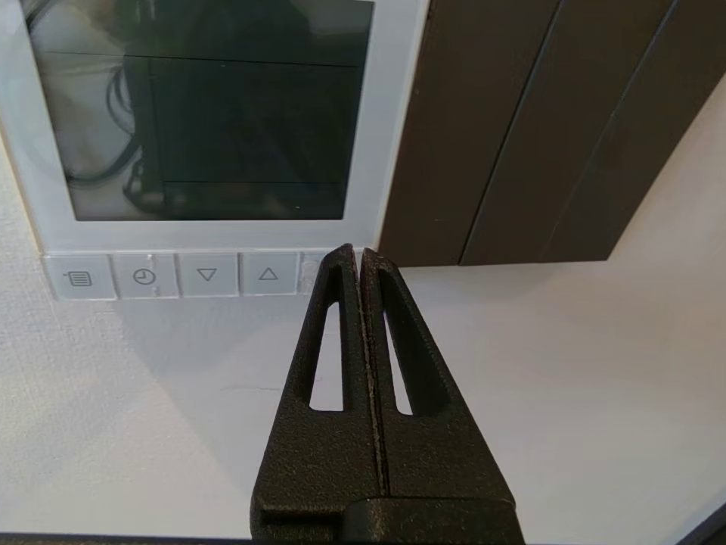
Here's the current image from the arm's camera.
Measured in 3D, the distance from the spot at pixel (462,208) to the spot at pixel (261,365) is 89 mm.
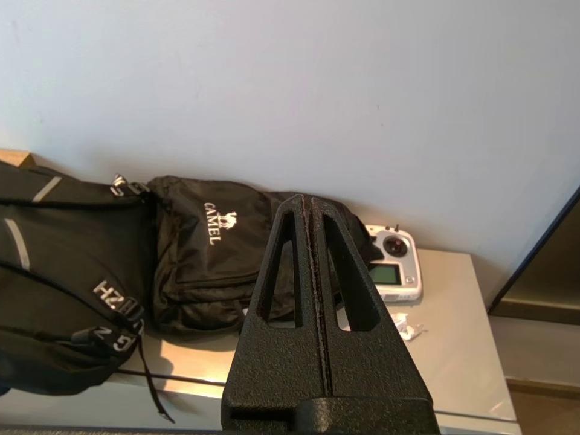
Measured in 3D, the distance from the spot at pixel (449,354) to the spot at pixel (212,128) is 555 mm.
